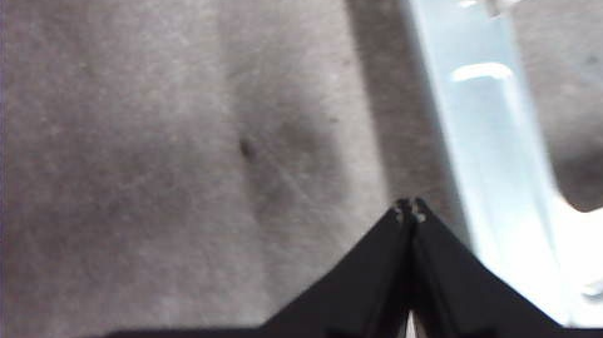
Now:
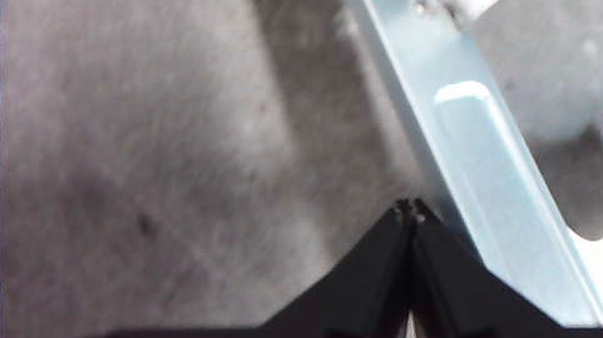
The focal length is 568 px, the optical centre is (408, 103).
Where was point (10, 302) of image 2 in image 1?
[139, 195]
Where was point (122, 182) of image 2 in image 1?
[228, 112]
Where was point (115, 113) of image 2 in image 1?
[226, 57]
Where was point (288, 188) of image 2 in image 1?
[365, 132]
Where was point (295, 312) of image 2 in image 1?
on the gripper
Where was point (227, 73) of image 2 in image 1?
[318, 30]
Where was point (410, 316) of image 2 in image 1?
on the gripper
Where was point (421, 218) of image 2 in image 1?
on the gripper
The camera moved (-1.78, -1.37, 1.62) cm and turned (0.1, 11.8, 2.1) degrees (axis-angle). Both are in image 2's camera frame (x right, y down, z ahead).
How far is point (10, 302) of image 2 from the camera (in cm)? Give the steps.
In image 1: (139, 195)
Lens distortion: small
Without the rotation = (139, 195) rotated by (-0.1, -11.8, -2.1) degrees = (-18, 222)
Shift in y = 222 - 302 = -80 px
Pixels from centre = 222 - 103 = 119 px
Depth = (focal length · move down - pixels from centre · move ahead) / shift = (568 · (-1.37) - 119 · 1.62) / (-80) = (-778.16 - 192.78) / (-80) = -970.94 / (-80) = 12.1 cm
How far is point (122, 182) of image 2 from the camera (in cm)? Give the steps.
In image 1: (228, 112)
Lens distortion: small
Without the rotation = (228, 112) rotated by (-0.1, -11.8, -2.1) degrees = (89, 123)
Shift in y = 123 - 182 = -59 px
Pixels from centre = 123 - 103 = 20 px
Depth = (focal length · move down - pixels from centre · move ahead) / shift = (568 · (-1.37) - 20 · 1.62) / (-59) = (-778.16 - 32.4) / (-59) = -810.56 / (-59) = 13.7 cm
